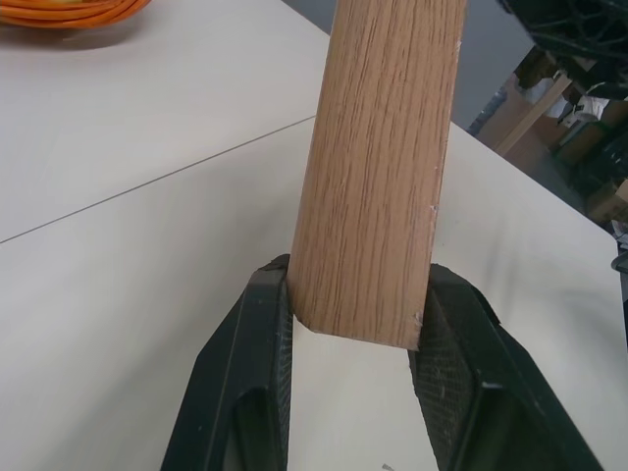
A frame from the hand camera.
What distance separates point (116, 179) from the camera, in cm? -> That's 25.5 centimetres.
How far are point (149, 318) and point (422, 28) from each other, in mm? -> approx 188 millimetres
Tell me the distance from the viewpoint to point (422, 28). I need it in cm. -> 8.4 centimetres or so.
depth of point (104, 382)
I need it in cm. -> It's roughly 17.9 centimetres from the lens.
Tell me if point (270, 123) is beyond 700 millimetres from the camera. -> No.
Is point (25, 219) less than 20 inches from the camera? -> Yes.
